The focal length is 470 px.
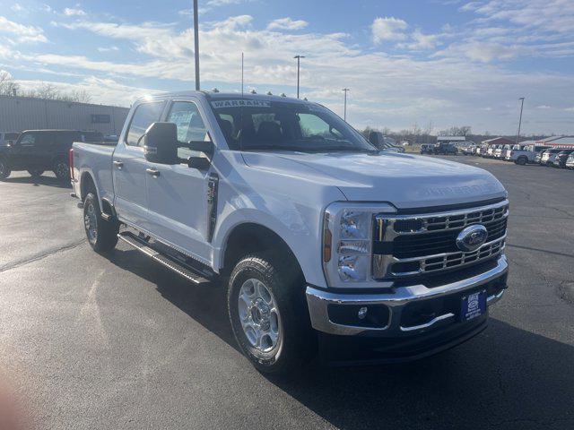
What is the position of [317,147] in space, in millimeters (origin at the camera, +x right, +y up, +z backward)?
(288, 631, -4418)

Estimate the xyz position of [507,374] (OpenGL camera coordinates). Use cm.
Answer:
(170, -123, -366)

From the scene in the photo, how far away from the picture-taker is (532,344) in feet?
13.8

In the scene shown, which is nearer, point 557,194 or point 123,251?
point 123,251

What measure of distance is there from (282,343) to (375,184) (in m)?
1.25

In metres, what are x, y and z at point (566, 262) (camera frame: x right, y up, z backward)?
(4.09, -0.70, -6.93)

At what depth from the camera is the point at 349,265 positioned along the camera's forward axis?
2.86 m

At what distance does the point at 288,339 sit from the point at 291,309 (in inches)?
9.1

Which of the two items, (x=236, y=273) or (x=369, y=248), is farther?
(x=236, y=273)

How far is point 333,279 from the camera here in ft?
9.45

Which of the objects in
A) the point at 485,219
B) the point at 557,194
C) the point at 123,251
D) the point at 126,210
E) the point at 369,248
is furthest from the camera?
the point at 557,194

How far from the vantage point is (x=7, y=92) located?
53.8 metres

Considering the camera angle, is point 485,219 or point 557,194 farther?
point 557,194

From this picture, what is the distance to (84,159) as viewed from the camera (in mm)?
6988

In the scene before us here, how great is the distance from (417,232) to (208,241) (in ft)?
6.14

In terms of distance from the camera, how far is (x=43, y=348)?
396 cm

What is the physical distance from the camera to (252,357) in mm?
3588

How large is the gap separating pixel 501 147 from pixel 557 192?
35.6 meters

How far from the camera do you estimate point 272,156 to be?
3600mm

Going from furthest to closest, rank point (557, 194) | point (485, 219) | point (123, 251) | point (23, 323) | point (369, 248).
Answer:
point (557, 194) > point (123, 251) > point (23, 323) > point (485, 219) > point (369, 248)

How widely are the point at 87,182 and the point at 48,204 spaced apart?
5739 millimetres

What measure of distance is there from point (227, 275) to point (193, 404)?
45.6 inches

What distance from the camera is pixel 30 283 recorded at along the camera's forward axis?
18.4 ft
